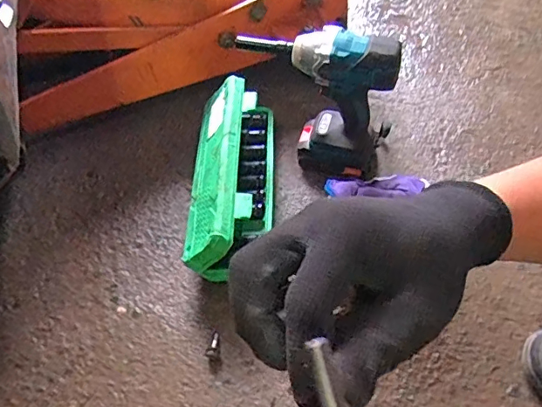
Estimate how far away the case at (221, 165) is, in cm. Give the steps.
Opposite edges: (242, 77), (215, 282)
Actual size across the view ≈ 29.3 cm
Size in the image = √((242 - 215)² + (282 - 77)²) = 207 px
Focal length ≈ 490 px
Distance from the camera = focal length · actual size / size in the image = 490 · 29.3 / 207 = 69.4 cm
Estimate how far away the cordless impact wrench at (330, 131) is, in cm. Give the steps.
Opposite edges: (233, 44), (402, 44)
Actual size across the view ≈ 23.0 cm
Size in the image = 402 - 233 = 169 px
Distance from the camera = focal length · actual size / size in the image = 490 · 23.0 / 169 = 66.7 cm
